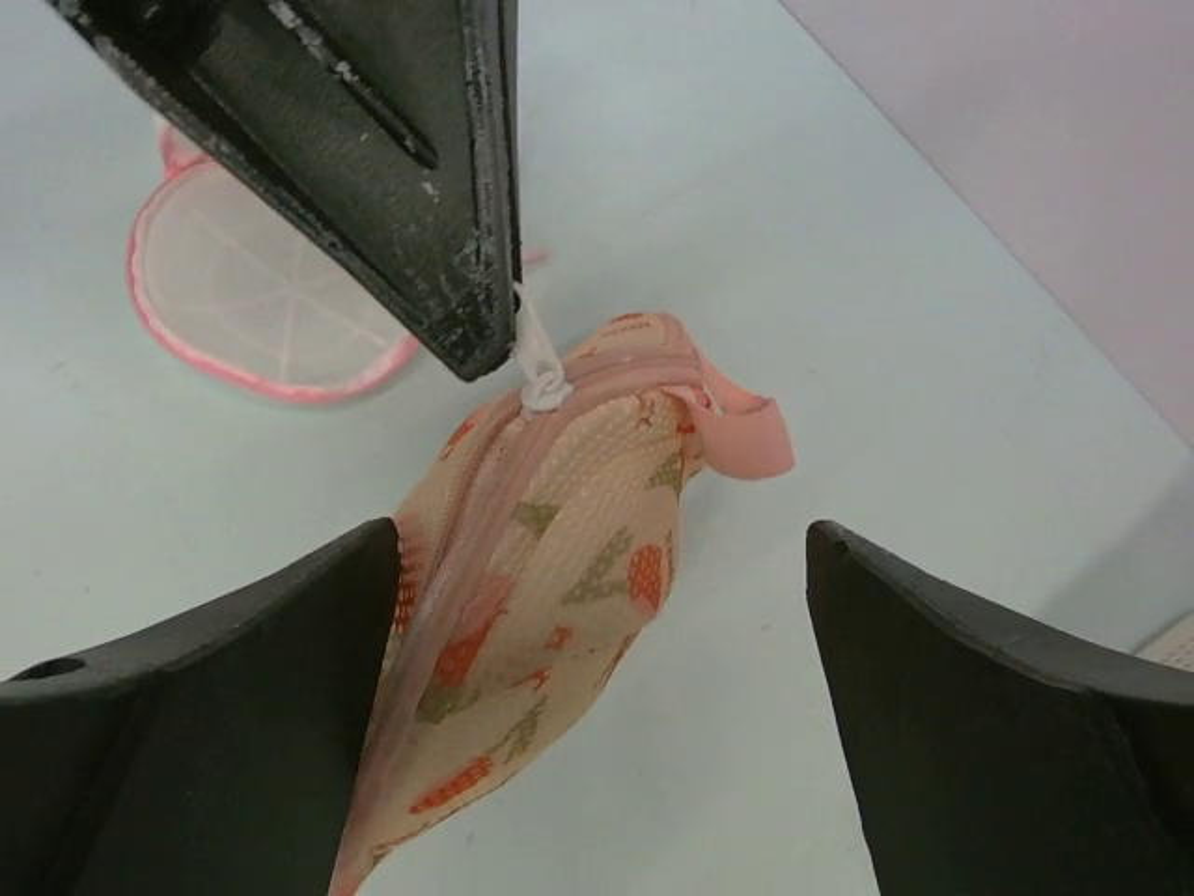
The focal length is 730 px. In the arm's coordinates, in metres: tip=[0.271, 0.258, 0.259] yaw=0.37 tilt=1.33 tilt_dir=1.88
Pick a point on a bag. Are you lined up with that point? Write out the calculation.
Bag: pixel (541, 527)
Going straight down, the gripper lands at: (599, 535)
Error right in the picture ≈ -0.014 m
Error up in the picture ≈ -0.004 m
Picture right, in the arm's axes = (cos(yaw), sin(yaw)) = (cos(0.37), sin(0.37)) = (0.932, 0.362)
Picture up, in the arm's axes = (-sin(yaw), cos(yaw)) = (-0.362, 0.932)
Move = error right × picture right + error up × picture up = -0.014 × (0.932, 0.362) + (-0.004) × (-0.362, 0.932) = (-0.012, -0.009) m
New position = tip + move = (0.271, 0.258) + (-0.012, -0.009) = (0.259, 0.249) m
Distance to move = √((-0.012)² + (-0.009)²) = 0.015 m
Lined up (within 0.02 m)? 0.015 < 0.02, so yes
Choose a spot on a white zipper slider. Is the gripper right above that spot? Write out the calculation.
White zipper slider: pixel (545, 391)
Going straight down, the gripper lands at: (599, 535)
Error right in the picture ≈ -0.016 m
Error up in the picture ≈ 0.019 m
Picture right, in the arm's axes = (cos(yaw), sin(yaw)) = (cos(0.37), sin(0.37)) = (0.932, 0.362)
Picture up, in the arm's axes = (-sin(yaw), cos(yaw)) = (-0.362, 0.932)
Move = error right × picture right + error up × picture up = -0.016 × (0.932, 0.362) + 0.019 × (-0.362, 0.932) = (-0.022, 0.012) m
New position = tip + move = (0.271, 0.258) + (-0.022, 0.012) = (0.249, 0.270) m
Distance to move = √((-0.022)² + 0.012²) = 0.025 m
Lined up (within 0.02 m)? 0.025 ≥ 0.02, so no
